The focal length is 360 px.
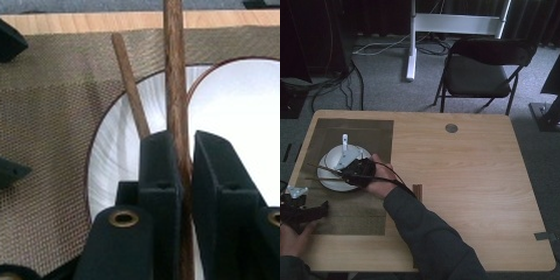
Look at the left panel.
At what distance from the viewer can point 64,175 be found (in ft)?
0.705

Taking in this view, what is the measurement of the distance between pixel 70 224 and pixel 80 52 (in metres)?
0.131

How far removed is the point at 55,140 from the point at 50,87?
0.042 meters

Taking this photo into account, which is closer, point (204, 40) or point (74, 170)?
point (74, 170)

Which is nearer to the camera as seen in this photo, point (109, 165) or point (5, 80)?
point (109, 165)

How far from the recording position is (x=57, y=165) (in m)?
0.218

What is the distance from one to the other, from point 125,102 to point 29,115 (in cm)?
6.5

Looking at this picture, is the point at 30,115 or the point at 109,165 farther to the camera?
the point at 30,115

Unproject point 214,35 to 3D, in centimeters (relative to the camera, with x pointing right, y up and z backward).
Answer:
(6.3, 8.9, -30.9)

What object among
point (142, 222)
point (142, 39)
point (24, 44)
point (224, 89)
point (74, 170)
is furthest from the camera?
point (142, 39)

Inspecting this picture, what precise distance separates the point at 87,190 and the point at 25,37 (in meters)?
0.146

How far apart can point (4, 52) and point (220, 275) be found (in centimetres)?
21.5

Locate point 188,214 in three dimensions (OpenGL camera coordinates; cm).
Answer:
(1.3, -2.0, -9.7)

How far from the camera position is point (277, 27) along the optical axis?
13.13 inches

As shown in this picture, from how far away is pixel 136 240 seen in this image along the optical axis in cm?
6.5

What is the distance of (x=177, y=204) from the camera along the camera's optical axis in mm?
77

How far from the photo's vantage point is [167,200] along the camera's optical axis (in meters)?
0.076

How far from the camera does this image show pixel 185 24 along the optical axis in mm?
310

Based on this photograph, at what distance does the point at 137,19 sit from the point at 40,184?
164 mm

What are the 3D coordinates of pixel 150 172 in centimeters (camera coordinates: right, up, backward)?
(0.2, -0.8, -8.4)

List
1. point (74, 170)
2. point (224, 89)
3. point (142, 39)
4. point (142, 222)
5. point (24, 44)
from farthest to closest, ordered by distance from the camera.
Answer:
point (142, 39) > point (24, 44) > point (74, 170) > point (224, 89) > point (142, 222)

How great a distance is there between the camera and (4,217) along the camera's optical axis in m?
0.195

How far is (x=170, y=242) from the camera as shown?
0.077 meters
